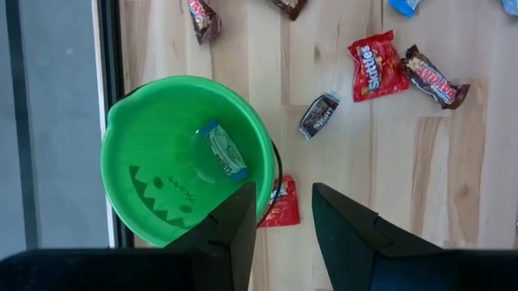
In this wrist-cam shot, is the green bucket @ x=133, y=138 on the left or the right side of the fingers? Left.
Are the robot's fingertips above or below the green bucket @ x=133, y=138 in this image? Below.
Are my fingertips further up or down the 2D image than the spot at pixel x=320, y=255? Up.
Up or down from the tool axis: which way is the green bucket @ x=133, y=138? Down.
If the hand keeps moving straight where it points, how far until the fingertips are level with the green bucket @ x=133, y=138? 17cm.
